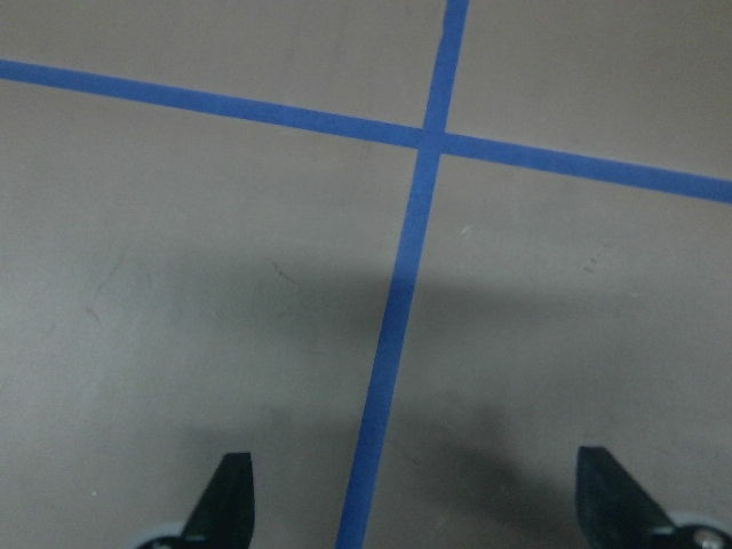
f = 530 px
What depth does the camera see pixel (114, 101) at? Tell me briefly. Roughly 248 millimetres.
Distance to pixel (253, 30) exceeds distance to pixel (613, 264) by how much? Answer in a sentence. That's about 34 millimetres.
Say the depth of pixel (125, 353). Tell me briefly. Somewhere near 223 millimetres.
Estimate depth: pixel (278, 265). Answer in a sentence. It's 226 millimetres away.
